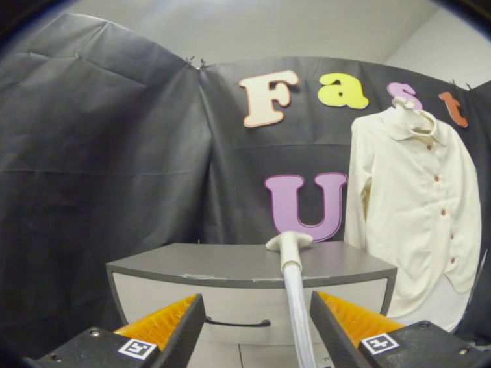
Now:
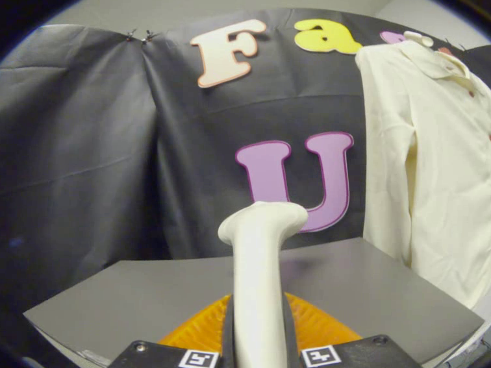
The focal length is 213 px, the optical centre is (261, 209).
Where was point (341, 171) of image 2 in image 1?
[337, 201]
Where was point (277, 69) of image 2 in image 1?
[302, 119]
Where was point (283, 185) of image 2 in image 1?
[295, 207]
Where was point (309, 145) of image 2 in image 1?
[317, 180]
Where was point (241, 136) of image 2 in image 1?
[270, 168]
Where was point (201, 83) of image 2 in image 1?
[246, 123]
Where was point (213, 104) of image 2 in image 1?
[253, 141]
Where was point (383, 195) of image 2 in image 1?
[352, 212]
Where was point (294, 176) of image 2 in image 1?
[304, 201]
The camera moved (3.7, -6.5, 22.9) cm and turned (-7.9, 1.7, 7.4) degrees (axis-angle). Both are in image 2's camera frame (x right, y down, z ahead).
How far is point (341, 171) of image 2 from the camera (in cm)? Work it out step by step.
Match in image 1: (337, 201)
Lens distortion: too large to triangulate
Depth by eye: about 53.9 cm
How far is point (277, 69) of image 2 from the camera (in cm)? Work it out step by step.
Match in image 1: (302, 119)
Lens distortion: too large to triangulate
Depth by eye: about 49.6 cm
